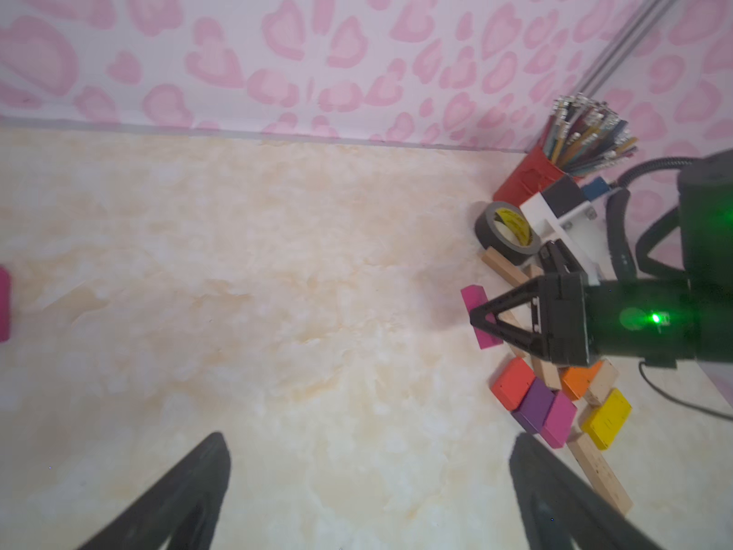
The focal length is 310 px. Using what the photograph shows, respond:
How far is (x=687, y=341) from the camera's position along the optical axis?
0.18m

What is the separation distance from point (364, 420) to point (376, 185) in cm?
32.4

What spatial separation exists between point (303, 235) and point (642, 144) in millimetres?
676

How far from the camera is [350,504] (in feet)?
0.86

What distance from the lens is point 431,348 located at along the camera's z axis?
1.204 ft

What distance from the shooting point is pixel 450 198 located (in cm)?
53.5

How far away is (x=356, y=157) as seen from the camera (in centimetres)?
50.6

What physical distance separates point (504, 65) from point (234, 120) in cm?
47.5

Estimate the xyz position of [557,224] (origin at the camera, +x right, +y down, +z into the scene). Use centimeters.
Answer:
(15.4, -3.8, 24.6)

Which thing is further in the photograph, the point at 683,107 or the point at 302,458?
the point at 683,107

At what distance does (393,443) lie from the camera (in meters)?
0.30

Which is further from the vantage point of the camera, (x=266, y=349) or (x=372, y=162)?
(x=372, y=162)

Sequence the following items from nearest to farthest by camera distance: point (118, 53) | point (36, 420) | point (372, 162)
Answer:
point (36, 420) → point (118, 53) → point (372, 162)

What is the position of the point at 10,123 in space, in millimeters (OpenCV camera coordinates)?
(-389, -156, 340)

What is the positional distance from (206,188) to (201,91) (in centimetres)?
13.9

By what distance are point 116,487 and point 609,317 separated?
1.188 ft

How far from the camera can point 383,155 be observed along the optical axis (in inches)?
21.04

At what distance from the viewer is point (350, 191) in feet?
1.50

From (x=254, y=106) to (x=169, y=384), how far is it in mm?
371

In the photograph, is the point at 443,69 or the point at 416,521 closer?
the point at 416,521

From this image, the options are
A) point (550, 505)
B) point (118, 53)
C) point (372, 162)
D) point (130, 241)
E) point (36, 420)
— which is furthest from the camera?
point (372, 162)

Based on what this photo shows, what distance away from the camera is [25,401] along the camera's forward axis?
0.23 metres

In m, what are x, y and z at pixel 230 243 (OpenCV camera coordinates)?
(-0.154, -0.034, 0.352)
